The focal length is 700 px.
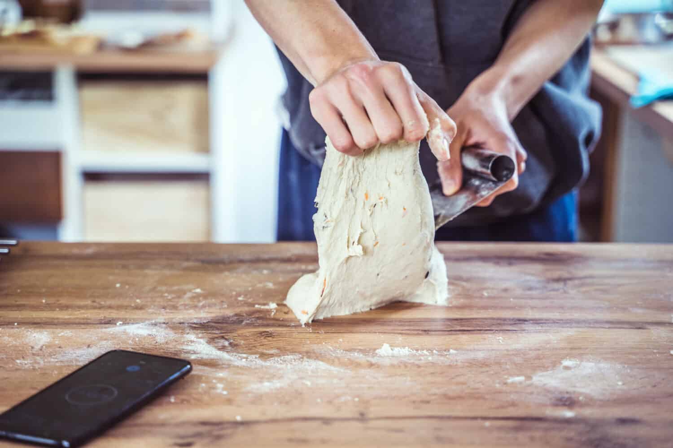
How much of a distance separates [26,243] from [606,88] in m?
1.49

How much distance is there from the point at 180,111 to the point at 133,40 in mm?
281

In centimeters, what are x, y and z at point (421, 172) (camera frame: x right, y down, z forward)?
(10, -6, 79)

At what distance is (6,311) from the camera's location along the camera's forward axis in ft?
2.55

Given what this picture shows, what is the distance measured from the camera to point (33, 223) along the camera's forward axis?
2.19 m

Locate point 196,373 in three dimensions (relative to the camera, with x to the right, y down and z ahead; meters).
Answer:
(-0.13, 0.14, 0.63)

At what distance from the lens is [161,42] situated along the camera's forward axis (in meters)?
2.14

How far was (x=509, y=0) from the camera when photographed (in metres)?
1.06

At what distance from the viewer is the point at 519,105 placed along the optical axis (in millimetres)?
1036

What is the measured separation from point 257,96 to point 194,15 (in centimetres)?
36

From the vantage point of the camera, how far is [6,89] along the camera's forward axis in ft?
7.04

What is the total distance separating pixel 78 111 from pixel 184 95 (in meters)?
0.33

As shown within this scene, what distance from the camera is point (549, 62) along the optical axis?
41.3 inches

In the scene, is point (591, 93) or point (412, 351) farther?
point (591, 93)

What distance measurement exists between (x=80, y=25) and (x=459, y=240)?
1789 mm

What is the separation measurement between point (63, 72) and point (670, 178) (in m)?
1.98

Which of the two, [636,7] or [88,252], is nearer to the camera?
[88,252]

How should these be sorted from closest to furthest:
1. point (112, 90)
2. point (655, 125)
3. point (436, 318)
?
point (436, 318) < point (655, 125) < point (112, 90)

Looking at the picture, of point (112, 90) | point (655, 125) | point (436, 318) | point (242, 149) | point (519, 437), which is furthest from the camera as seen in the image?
point (242, 149)

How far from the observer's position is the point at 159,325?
2.44 feet

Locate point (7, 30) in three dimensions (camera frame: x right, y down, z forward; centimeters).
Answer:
(-103, -61, 221)

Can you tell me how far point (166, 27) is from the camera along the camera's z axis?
249cm

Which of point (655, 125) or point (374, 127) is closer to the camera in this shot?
point (374, 127)
